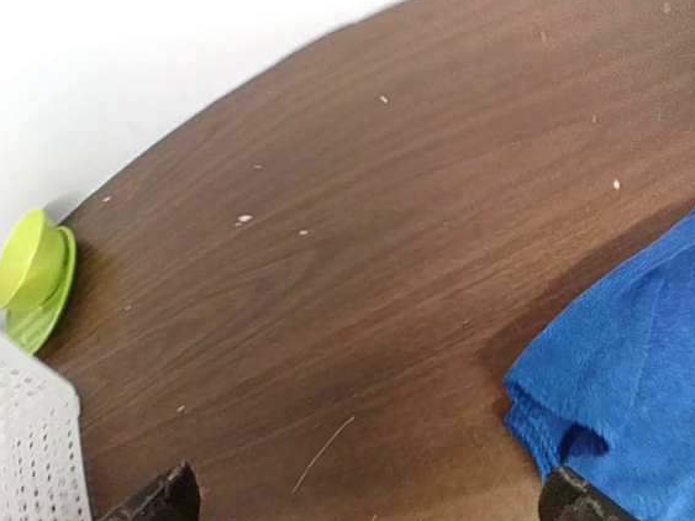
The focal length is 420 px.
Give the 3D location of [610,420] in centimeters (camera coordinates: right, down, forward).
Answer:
(10.7, 6.4, 13.7)

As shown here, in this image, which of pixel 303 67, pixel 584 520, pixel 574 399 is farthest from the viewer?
pixel 303 67

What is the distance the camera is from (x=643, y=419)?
0.489ft

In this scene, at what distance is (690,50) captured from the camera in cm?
22.4

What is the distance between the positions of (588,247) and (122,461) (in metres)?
0.339

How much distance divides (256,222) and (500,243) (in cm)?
16.9

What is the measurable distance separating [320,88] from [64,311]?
0.326 m

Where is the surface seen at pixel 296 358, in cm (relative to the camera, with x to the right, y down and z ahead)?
(-3.0, 5.7, 23.7)

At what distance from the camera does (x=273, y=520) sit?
0.198 meters

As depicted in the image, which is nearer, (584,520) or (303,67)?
(584,520)

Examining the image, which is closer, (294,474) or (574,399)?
(574,399)

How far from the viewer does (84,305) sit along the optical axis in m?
0.340

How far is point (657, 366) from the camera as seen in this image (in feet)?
0.510

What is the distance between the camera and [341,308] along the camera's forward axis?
0.789 ft

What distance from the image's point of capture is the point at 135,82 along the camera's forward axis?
13.92 inches

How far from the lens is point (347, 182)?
0.918 ft

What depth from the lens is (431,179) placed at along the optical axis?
256mm

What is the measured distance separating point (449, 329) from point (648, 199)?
14.3 centimetres

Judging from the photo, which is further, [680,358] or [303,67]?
[303,67]

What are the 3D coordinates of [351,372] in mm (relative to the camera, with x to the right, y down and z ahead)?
(2, 61, 221)

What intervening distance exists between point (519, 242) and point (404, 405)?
10.9 cm

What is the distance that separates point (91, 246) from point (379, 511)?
1.206ft

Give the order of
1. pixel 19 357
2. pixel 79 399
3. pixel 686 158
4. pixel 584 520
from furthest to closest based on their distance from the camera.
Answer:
pixel 79 399 > pixel 19 357 > pixel 686 158 > pixel 584 520
